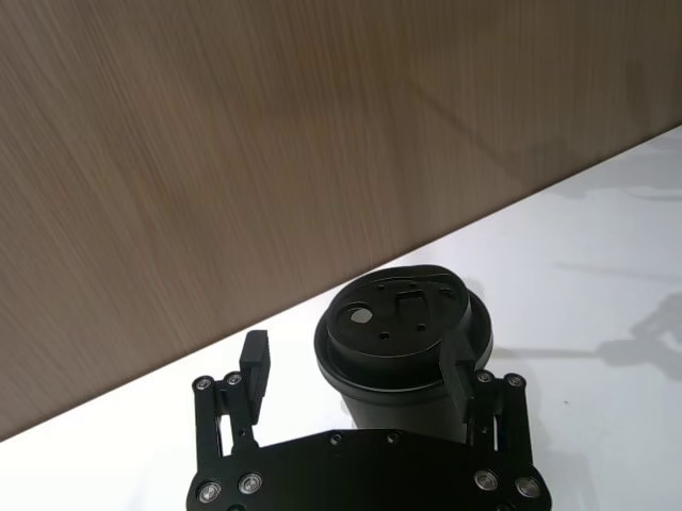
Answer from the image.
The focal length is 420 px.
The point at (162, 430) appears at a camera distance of 31.9 centimeters.
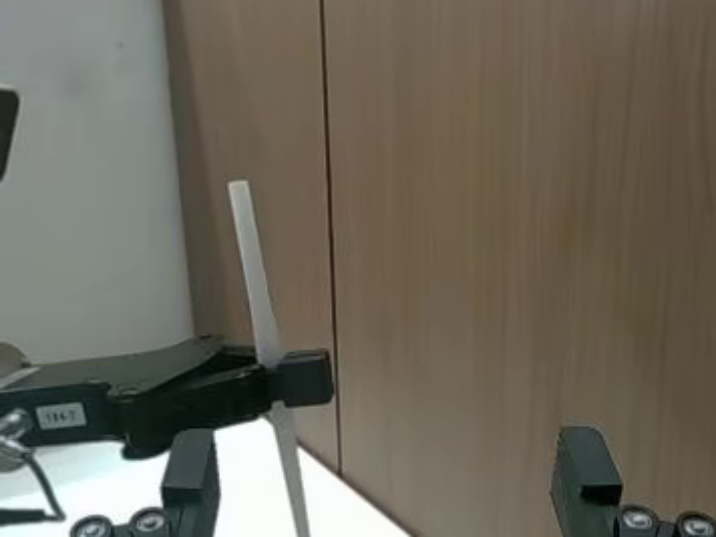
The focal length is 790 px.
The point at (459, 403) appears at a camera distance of 53.1 centimeters.
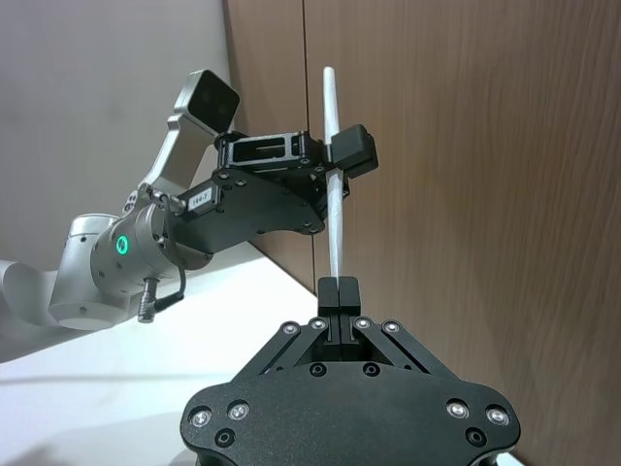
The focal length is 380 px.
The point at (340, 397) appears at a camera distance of 10.8 centimeters.
